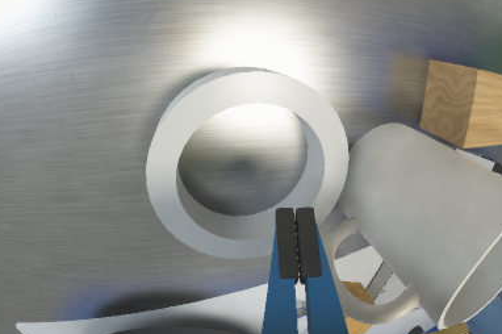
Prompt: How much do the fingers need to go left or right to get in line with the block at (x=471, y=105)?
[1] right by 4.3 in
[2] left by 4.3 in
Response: 1

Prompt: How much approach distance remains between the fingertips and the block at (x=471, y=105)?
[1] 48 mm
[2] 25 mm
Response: 1

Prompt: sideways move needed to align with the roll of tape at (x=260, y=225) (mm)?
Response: left by 13 mm

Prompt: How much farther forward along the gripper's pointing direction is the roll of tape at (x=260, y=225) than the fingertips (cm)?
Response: 2.0 cm

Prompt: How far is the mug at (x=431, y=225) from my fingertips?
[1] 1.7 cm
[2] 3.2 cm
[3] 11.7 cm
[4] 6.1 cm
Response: 4

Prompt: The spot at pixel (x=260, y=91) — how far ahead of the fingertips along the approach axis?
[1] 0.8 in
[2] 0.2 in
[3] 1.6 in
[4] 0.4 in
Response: 3

